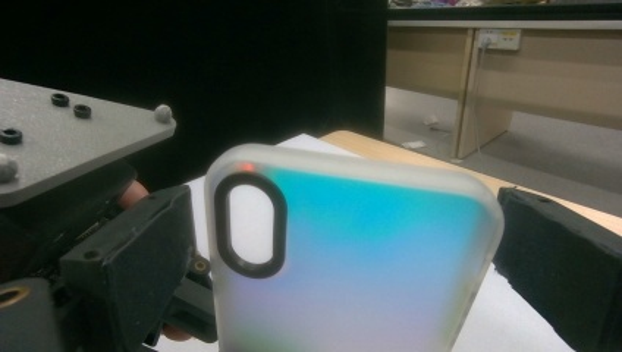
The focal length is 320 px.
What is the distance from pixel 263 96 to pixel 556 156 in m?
1.581

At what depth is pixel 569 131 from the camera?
1.919 m

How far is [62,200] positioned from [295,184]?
0.082 m

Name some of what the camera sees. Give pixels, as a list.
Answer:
- case (352,257)

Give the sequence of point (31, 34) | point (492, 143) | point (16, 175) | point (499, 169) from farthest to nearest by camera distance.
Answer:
point (492, 143), point (499, 169), point (31, 34), point (16, 175)

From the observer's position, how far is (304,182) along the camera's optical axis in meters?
0.079

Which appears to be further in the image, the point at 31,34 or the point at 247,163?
the point at 31,34

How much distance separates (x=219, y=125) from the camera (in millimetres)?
1221

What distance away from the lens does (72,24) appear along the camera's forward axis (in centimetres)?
82.1

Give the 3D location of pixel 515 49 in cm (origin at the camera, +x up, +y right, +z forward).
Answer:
(53.9, 86.7, 134.0)

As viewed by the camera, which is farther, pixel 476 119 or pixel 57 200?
pixel 476 119

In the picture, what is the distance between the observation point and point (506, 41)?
4.410 feet

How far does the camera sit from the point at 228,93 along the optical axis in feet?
3.979

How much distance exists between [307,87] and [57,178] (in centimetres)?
144.5

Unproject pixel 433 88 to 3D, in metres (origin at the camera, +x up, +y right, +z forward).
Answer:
(0.464, 0.649, 1.683)

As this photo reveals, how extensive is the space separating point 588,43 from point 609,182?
69.5cm

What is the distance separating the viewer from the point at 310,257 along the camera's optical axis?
0.088m

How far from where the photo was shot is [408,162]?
512mm
